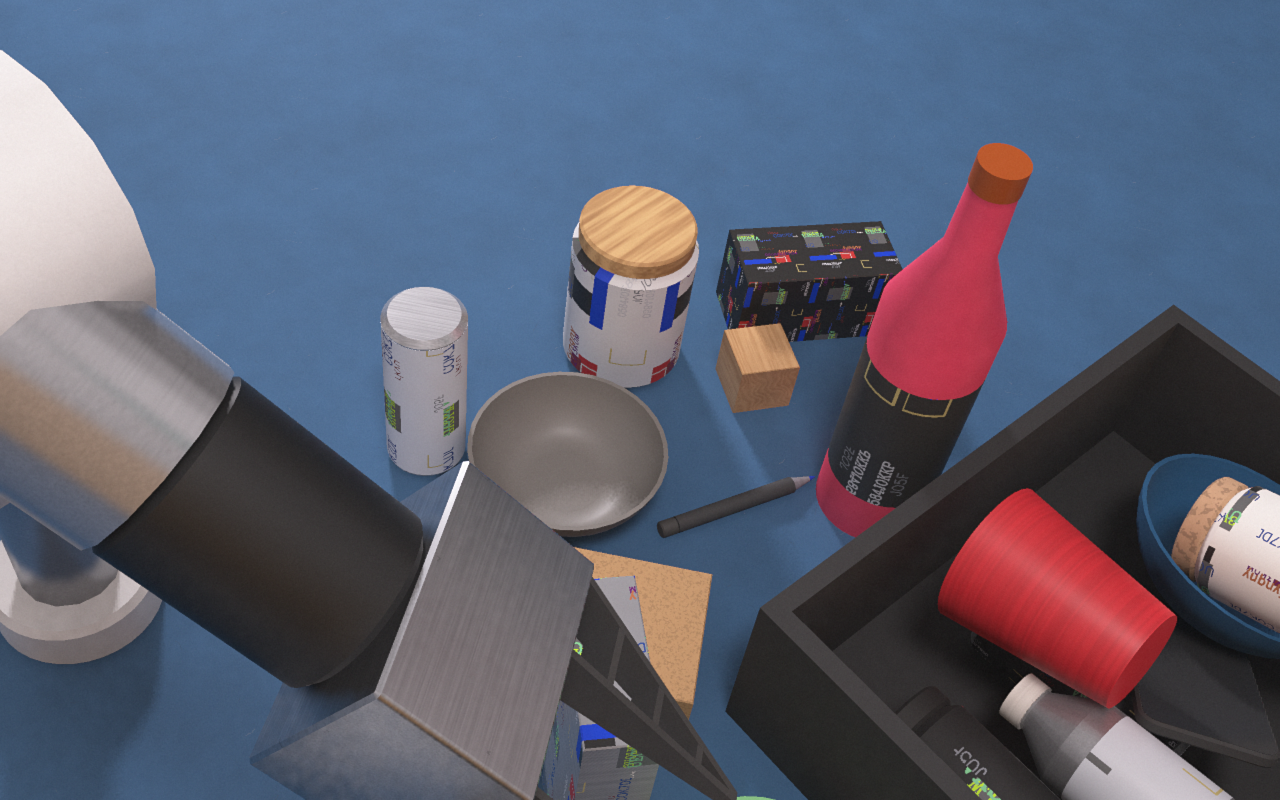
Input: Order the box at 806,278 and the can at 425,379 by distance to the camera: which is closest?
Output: The can
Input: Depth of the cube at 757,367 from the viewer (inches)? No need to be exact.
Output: Around 38 inches
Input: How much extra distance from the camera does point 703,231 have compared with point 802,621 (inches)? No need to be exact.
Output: Around 13 inches
